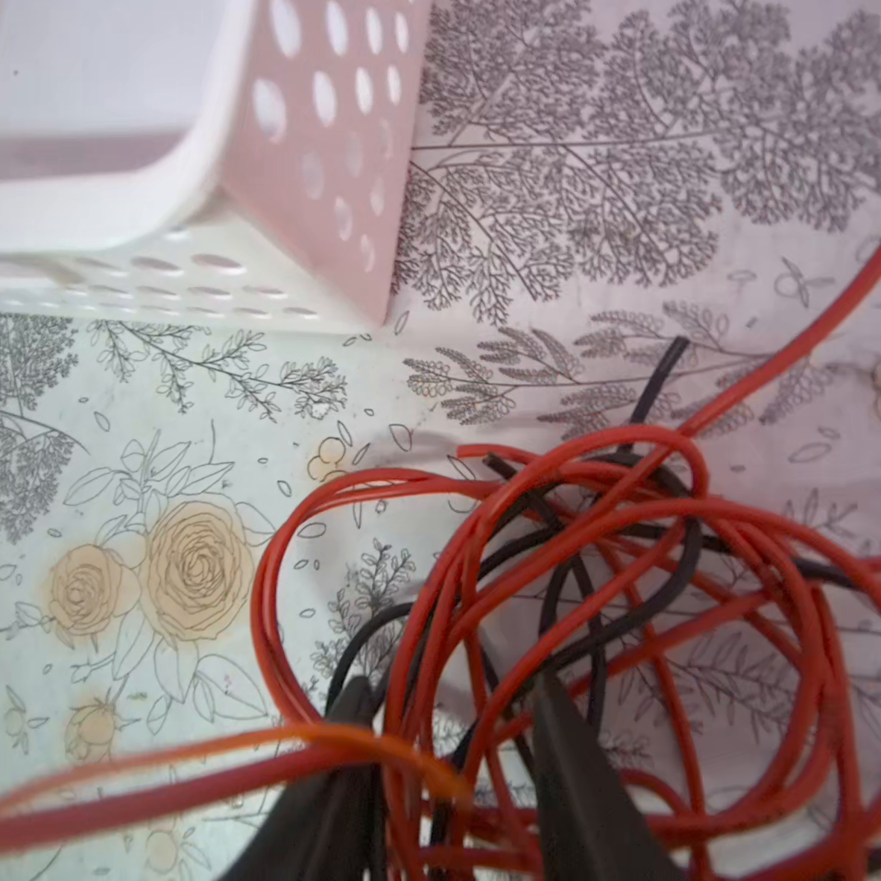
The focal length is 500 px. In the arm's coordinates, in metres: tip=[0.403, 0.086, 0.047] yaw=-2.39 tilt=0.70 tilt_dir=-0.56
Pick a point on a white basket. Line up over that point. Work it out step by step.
White basket: pixel (158, 189)
Where the gripper would land: (449, 708)
Offset right in the image: about -0.029 m
Offset up in the image: about 0.073 m
Image right, in the arm's axes = (cos(yaw), sin(yaw)) = (cos(-2.39), sin(-2.39)) = (-0.731, -0.683)
Image up, in the arm's axes = (-sin(yaw), cos(yaw)) = (0.683, -0.731)
Move = offset right * image right + offset up * image up = -0.029 * (-0.731, -0.683) + 0.073 * (0.683, -0.731) = (0.071, -0.034) m
Target = tip + move = (0.403, 0.086) + (0.071, -0.034) = (0.474, 0.052) m
Length of the move = sqrt(0.071^2 + (-0.034)^2) = 0.079 m
Already lined up (within 0.02 m)? 0.079 >= 0.02, so no
